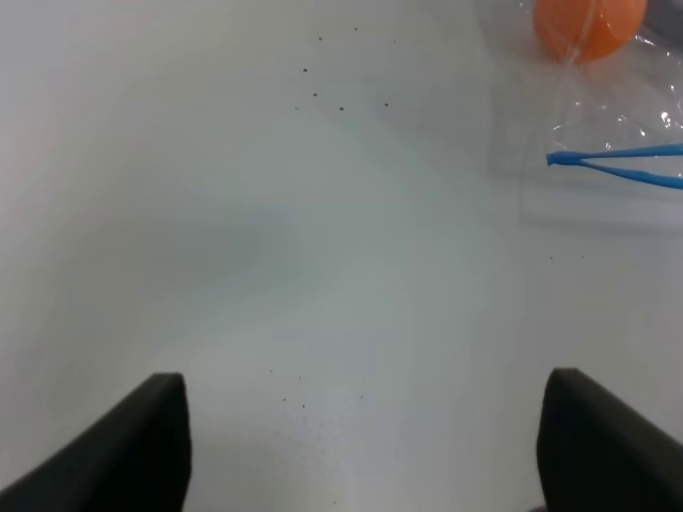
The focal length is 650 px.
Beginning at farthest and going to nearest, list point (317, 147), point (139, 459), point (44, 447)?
point (317, 147) → point (44, 447) → point (139, 459)

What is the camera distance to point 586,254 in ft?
1.446

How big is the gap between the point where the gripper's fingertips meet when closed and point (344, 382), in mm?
263

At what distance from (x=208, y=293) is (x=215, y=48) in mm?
217

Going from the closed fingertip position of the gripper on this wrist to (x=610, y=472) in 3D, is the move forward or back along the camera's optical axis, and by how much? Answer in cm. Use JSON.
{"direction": "back", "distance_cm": 2.9}

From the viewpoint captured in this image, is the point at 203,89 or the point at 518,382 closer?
the point at 518,382

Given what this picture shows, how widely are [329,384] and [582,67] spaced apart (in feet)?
1.118

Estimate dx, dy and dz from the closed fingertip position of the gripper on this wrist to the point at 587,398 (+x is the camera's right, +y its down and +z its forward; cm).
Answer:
(3.6, -0.7, -1.7)

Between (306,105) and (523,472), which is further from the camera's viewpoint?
(306,105)

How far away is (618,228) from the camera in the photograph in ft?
1.488

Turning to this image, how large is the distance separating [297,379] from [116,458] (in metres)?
0.294

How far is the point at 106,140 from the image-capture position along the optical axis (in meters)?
0.460

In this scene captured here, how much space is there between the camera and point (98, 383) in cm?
37.3

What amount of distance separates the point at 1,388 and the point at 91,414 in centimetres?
5.4

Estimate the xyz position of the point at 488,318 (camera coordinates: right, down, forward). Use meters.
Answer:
(0.089, 0.037, 0.411)

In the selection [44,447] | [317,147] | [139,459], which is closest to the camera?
[139,459]

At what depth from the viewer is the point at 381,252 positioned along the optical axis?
430 mm

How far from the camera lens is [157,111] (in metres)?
0.477

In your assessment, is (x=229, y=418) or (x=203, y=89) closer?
(x=229, y=418)

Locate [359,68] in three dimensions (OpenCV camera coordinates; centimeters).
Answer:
(0.9, -15.1, 51.4)

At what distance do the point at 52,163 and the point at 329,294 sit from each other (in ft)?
0.696

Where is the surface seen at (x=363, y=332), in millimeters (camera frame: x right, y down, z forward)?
(10, 45, 400)

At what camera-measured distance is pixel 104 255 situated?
41.4 centimetres

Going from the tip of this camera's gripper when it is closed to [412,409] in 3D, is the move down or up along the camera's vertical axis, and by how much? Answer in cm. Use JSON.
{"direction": "down", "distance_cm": 5.7}

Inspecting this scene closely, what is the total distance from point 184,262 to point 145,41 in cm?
20.6

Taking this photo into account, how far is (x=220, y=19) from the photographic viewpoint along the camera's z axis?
53.0 centimetres

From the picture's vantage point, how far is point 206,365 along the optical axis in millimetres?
382
